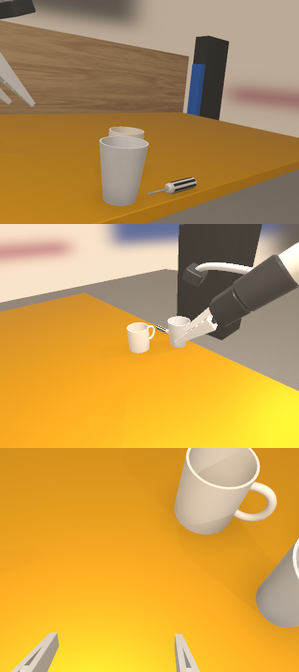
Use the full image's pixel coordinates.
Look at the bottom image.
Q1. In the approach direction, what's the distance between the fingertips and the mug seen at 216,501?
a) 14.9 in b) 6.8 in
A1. b

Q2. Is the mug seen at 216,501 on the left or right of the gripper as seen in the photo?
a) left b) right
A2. b

